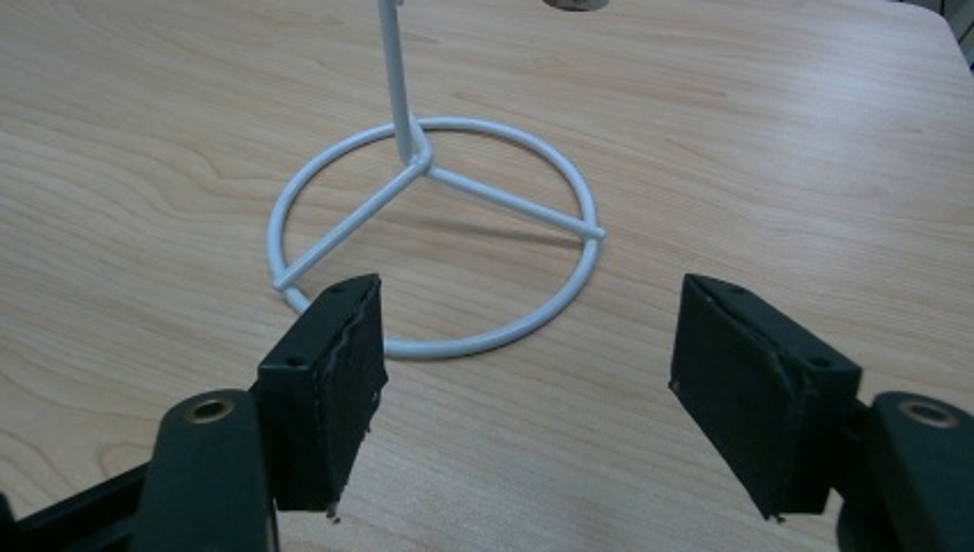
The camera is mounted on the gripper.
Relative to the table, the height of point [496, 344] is zero centimetres.
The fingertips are six centimetres off the table.
